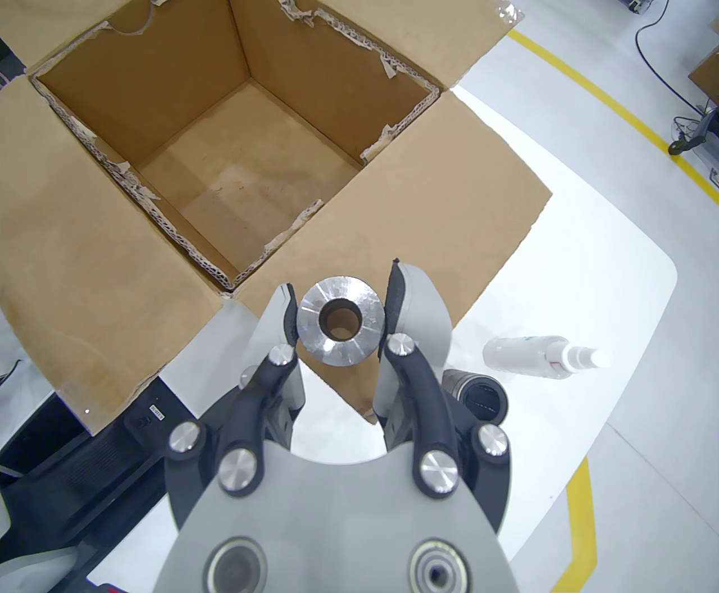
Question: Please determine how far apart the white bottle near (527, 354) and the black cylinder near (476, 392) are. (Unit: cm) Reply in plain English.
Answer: The white bottle near (527, 354) and the black cylinder near (476, 392) sit about 6.1 centimeters from each other.

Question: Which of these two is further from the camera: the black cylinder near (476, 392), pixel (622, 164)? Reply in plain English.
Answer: Between pixel (622, 164) and the black cylinder near (476, 392), the one that lies farther from the camera is pixel (622, 164).

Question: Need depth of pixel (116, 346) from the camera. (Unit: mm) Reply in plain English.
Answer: From the lens, pixel (116, 346) is about 164 millimeters away.

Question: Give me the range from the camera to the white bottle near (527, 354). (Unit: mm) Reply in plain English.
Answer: The white bottle near (527, 354) appears at a camera distance of 246 millimeters.

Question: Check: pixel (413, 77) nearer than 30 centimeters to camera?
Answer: Yes

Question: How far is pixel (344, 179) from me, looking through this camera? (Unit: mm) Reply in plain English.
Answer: The camera sees pixel (344, 179) at a depth of 361 millimeters.

